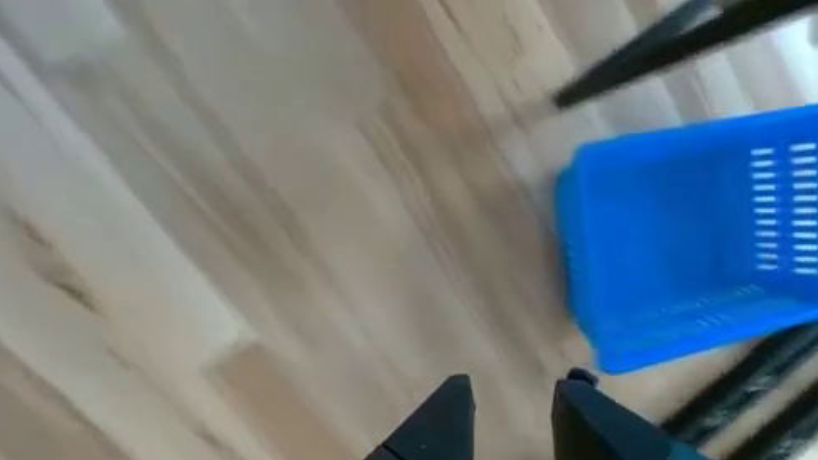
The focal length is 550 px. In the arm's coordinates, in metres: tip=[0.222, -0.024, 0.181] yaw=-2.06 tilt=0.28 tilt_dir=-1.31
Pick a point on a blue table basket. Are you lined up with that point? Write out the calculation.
Blue table basket: pixel (707, 235)
Where the gripper would land: (407, 277)
Offset right in the image ≈ 0.188 m
Offset up in the image ≈ 0.022 m
Image right, in the arm's axes = (cos(yaw), sin(yaw)) = (cos(-2.06), sin(-2.06)) = (-0.470, -0.883)
Image up, in the arm's axes = (-sin(yaw), cos(yaw)) = (0.883, -0.470)
Move = offset right × image right + offset up × image up = 0.188 × (-0.470, -0.883) + 0.022 × (0.883, -0.470) = (-0.069, -0.176) m
Goal = tip + move = (0.222, -0.024) + (-0.069, -0.176) = (0.153, -0.200) m
Length of the move = √((-0.069)² + (-0.176)²) = 0.189 m
Lined up (within 0.02 m)? 0.189 ≥ 0.02, so no
